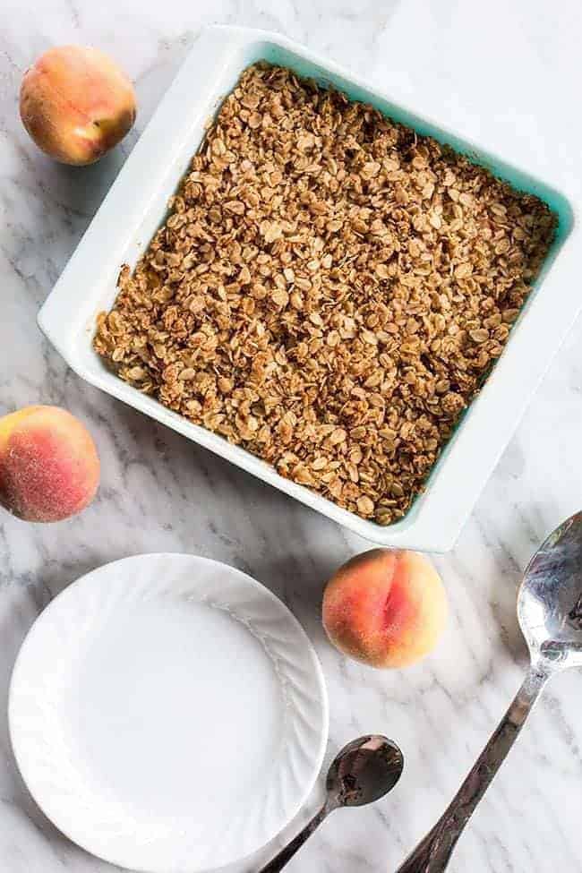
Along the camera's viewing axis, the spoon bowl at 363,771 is 94 cm out.
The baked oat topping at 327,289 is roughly 21 cm across.
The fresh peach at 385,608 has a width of 7 cm.
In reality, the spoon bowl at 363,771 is 4 cm wide.
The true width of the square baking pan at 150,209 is 25 cm.
